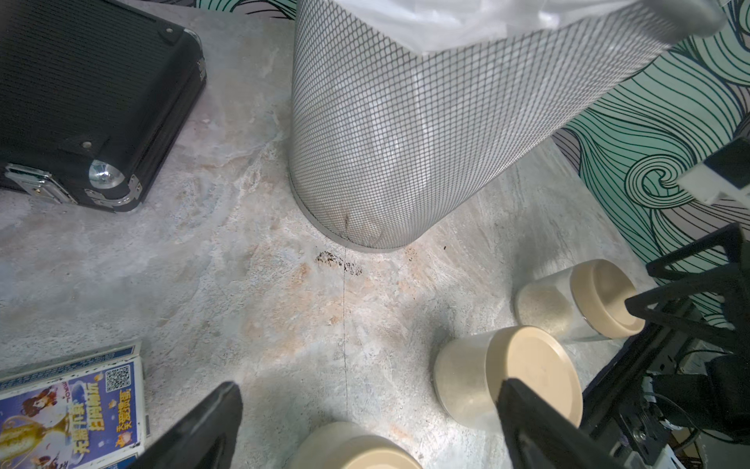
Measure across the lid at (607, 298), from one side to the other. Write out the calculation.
Actual size ~ 7.1 cm
Opposite edges: (578, 307), (635, 290)
Size in pixels = sqrt((635 - 578)**2 + (307 - 290)**2) = 59 px
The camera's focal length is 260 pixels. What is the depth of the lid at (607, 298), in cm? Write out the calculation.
Depth = focal length * actual size / size in pixels = 260 * 7.1 / 59 = 31.3 cm
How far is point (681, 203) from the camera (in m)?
0.544
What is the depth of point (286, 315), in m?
0.278
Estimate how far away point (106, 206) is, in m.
0.235
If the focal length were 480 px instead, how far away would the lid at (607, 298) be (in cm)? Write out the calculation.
Depth = focal length * actual size / size in pixels = 480 * 7.1 / 59 = 57.8 cm
